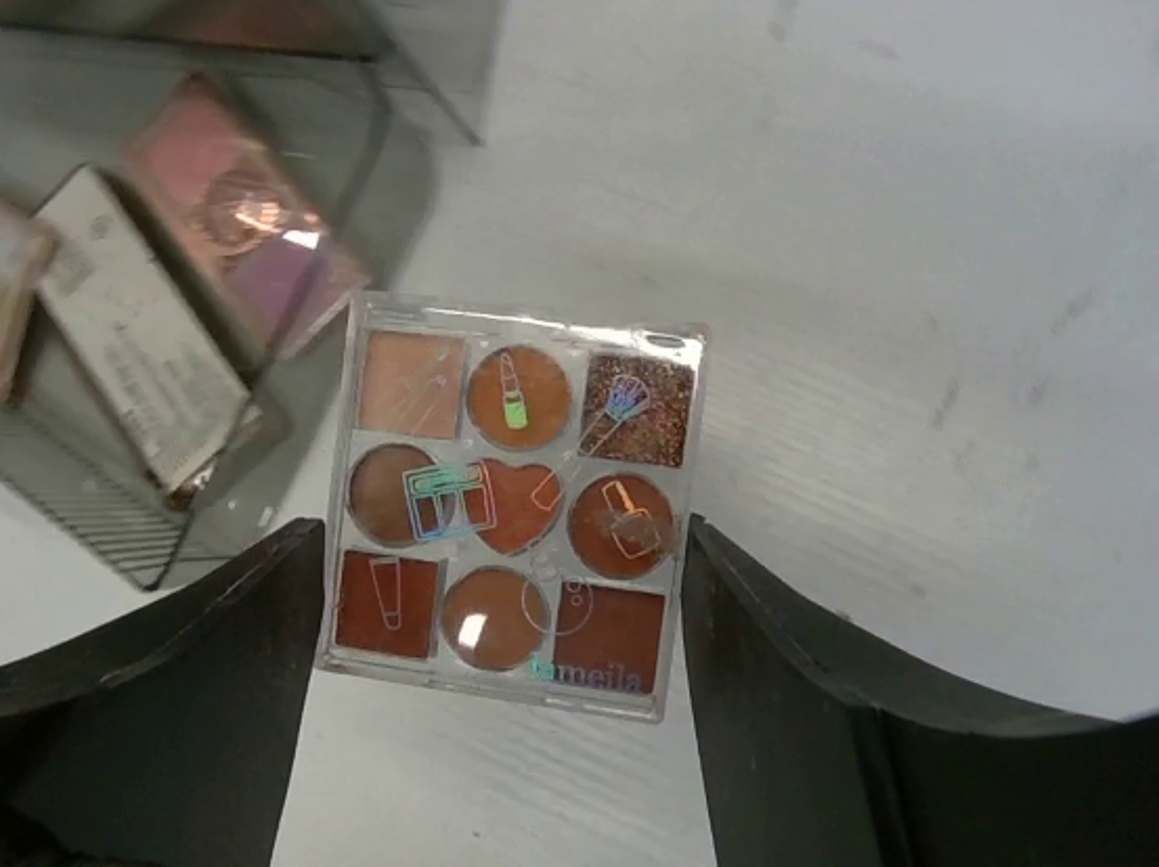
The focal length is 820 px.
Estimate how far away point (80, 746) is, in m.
0.067
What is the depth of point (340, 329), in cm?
29.7
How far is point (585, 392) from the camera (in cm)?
15.6
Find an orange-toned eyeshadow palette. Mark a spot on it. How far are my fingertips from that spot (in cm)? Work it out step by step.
Where the fingertips would meet: pixel (504, 543), depth ≈ 14.9 cm
Orange-toned eyeshadow palette: pixel (508, 501), depth ≈ 15.5 cm
Forward = object depth − fingertip depth = 15.5 − 14.9 = 0.6 cm
Right of the fingertips ≈ 0.0 cm
Down from the fingertips ≈ -0.7 cm
Total distance = √(forward² + right² + down²) = √(0.6² + 0.0² + (-0.7)²) = 0.9 cm
